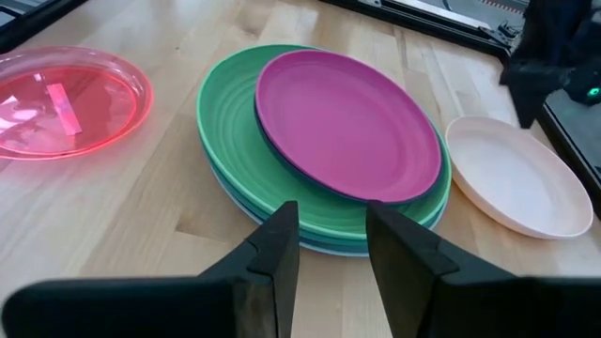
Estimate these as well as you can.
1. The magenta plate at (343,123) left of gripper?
Nope.
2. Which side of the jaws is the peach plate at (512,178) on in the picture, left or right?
right
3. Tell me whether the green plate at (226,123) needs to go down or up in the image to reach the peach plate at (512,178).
down
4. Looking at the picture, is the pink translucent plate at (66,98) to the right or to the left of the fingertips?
left
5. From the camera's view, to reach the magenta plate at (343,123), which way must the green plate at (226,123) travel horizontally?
right
